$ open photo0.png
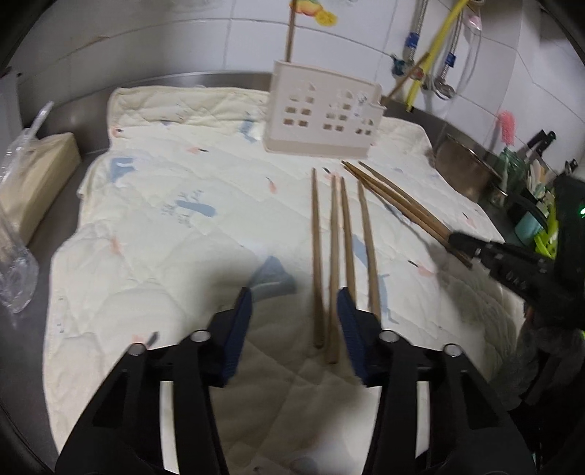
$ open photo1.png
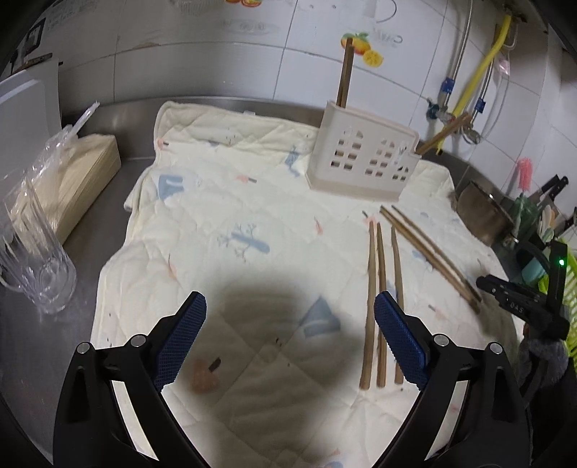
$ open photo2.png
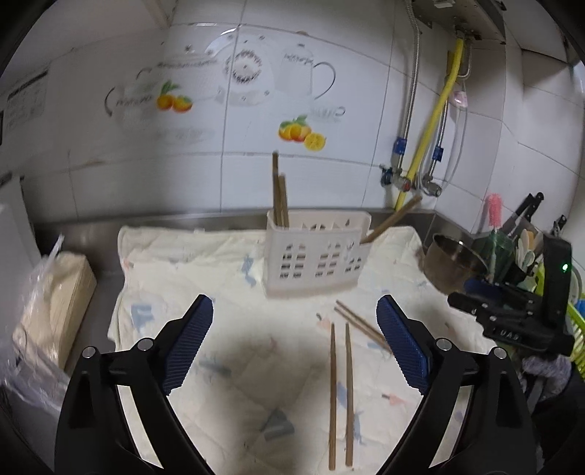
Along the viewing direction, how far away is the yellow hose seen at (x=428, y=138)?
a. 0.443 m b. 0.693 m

a

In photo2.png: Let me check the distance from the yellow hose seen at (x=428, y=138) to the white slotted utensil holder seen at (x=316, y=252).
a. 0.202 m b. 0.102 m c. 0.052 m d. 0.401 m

d

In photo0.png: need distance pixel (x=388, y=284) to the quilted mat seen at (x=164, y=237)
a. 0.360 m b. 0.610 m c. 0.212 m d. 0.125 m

c

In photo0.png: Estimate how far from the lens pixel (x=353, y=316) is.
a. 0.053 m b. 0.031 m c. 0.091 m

c

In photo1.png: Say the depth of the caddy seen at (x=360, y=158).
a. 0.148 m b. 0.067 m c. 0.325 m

c

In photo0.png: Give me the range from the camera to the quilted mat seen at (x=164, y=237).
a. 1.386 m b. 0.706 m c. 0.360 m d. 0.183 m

d

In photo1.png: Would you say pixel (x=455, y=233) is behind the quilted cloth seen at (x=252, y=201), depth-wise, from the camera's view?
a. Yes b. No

a

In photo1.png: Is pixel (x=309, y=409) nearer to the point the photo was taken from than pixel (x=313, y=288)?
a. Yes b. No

a

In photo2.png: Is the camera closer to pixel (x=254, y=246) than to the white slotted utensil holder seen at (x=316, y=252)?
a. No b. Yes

a

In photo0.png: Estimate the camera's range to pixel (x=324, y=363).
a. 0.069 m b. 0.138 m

b

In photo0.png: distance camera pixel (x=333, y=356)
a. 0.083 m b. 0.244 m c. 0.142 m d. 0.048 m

c

